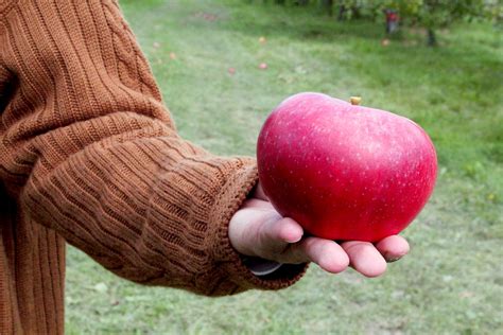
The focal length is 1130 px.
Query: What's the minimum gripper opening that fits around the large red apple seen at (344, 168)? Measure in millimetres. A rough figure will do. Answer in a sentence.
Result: I'd put it at 115 mm.
